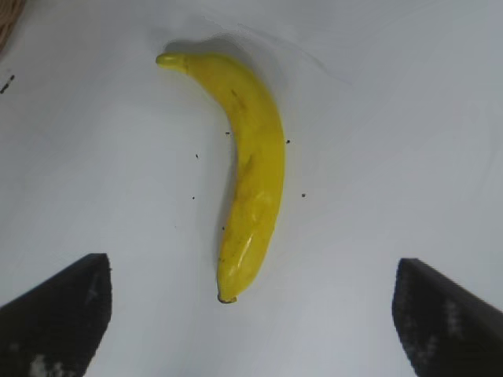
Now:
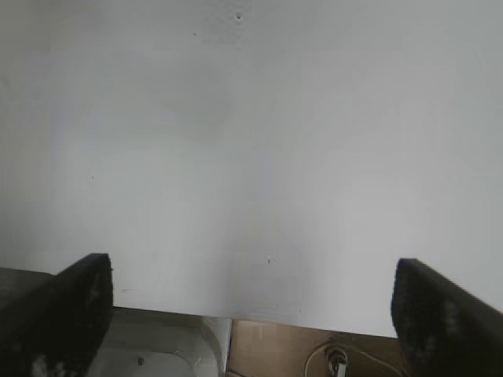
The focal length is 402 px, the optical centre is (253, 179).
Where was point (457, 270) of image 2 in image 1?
out of view
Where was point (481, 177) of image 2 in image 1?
out of view
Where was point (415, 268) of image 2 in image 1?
on the gripper
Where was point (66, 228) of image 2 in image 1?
out of view
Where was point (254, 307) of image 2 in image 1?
out of view
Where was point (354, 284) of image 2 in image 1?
out of view
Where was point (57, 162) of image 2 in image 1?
out of view
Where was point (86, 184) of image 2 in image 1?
out of view
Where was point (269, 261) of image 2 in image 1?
out of view
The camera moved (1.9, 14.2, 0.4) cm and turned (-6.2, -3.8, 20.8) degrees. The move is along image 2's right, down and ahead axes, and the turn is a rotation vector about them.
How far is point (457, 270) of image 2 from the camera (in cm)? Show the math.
In image 1: out of view, so can't triangulate
Estimated depth: about 33.3 cm
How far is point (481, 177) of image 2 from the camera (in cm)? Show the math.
In image 1: out of view, so can't triangulate
Estimated depth: about 32.4 cm
